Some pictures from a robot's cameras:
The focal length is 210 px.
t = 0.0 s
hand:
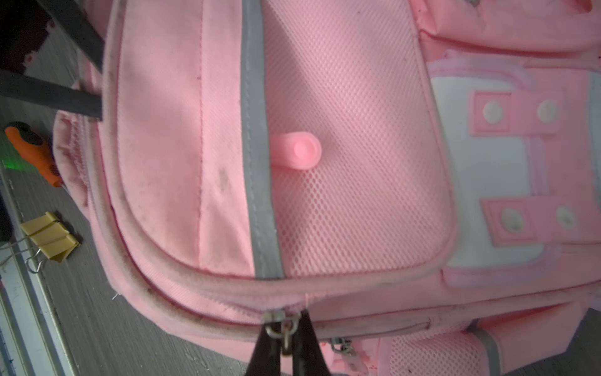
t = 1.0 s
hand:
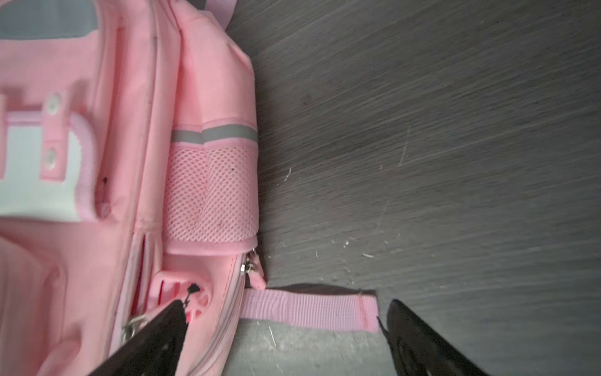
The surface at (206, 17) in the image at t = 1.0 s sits 6.4 inches from the camera.
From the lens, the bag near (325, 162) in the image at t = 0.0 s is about 3.1 inches away.
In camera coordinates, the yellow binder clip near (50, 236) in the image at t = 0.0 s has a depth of 9.1 inches.
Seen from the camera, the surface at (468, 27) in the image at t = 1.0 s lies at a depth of 5.7 inches.
